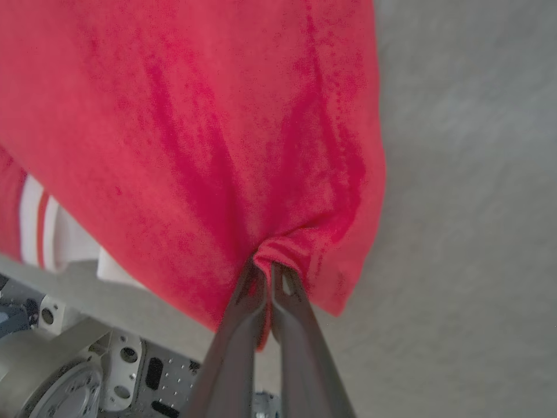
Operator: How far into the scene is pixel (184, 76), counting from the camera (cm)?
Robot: Approx. 9.0 cm.
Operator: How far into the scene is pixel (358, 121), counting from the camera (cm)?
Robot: Approx. 8.8 cm.
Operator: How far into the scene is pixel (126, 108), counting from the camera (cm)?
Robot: Approx. 9.1 cm.
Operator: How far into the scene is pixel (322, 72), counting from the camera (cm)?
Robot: Approx. 8.7 cm.
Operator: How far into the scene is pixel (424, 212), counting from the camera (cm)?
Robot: Approx. 10.3 cm.
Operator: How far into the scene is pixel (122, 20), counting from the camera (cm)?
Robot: Approx. 8.9 cm.
